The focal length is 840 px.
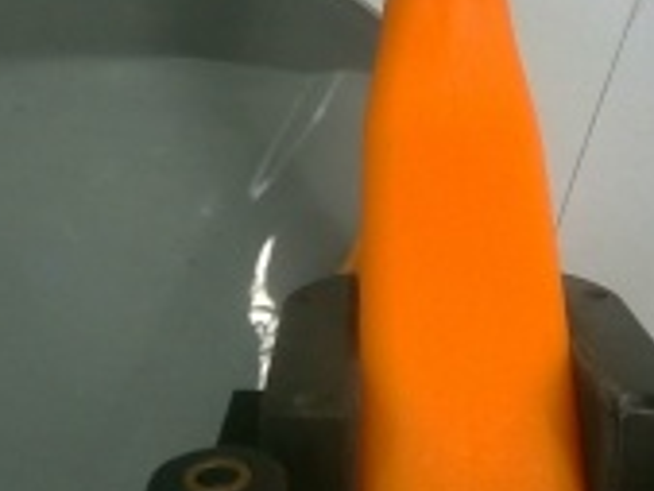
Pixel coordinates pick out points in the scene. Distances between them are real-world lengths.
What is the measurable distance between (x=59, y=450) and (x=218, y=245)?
4.9 cm

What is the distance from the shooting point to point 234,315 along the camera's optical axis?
164 mm

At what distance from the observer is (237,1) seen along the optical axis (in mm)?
202

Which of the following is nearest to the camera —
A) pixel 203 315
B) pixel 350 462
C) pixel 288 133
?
pixel 350 462

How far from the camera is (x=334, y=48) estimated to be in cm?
19.6

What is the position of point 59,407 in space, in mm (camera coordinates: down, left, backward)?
(30, 49, -155)

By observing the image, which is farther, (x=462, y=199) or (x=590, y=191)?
(x=590, y=191)

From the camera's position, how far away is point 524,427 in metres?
0.081

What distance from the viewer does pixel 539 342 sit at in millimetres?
87

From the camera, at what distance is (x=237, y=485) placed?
0.069 meters

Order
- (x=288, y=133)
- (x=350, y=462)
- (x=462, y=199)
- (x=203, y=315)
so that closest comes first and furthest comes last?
1. (x=350, y=462)
2. (x=462, y=199)
3. (x=203, y=315)
4. (x=288, y=133)

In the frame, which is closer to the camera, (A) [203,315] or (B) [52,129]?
(A) [203,315]

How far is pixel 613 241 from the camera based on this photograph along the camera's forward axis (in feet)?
0.560

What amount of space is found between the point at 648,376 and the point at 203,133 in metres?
0.126

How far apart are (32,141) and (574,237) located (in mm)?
116

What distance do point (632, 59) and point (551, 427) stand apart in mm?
137

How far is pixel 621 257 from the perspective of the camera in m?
0.169

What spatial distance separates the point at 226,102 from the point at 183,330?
5.5 centimetres

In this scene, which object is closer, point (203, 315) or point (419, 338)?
point (419, 338)

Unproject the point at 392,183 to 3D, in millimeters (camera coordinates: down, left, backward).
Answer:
(-7, -8, -103)

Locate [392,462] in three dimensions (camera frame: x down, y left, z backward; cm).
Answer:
(2.1, -0.6, -8.0)

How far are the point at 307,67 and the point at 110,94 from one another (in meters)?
0.044

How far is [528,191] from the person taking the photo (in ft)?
0.327
